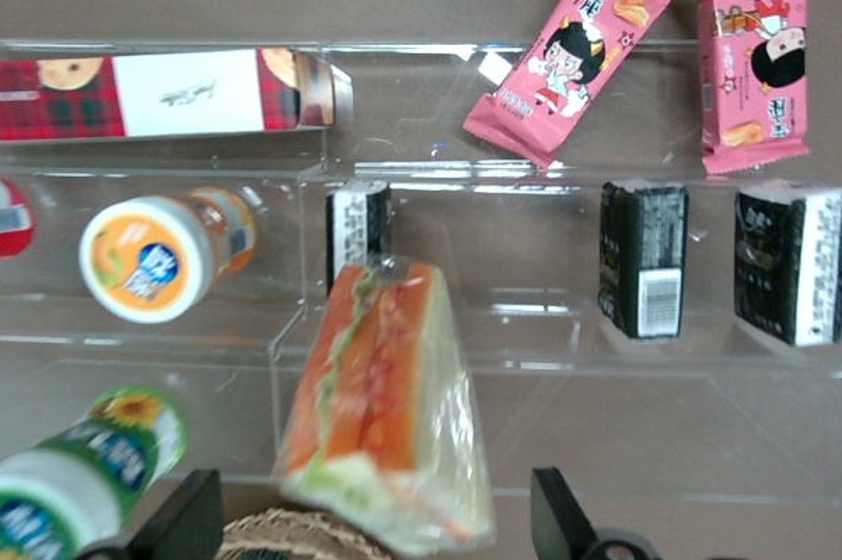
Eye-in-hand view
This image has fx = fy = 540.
sandwich visible: 1
the pink bars located at (x=566, y=63) separation from fingertips: 25 cm
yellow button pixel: Can't see any yellow button
